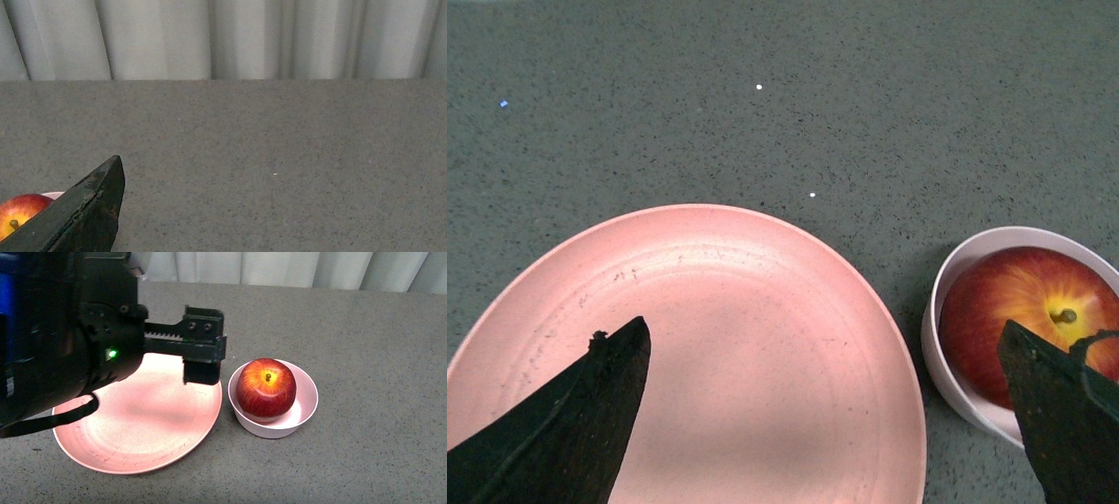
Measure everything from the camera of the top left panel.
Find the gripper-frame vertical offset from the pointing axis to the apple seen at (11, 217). 0.204 m down.
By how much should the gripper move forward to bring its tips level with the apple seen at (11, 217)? 0.156 m.
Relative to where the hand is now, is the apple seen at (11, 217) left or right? Left.
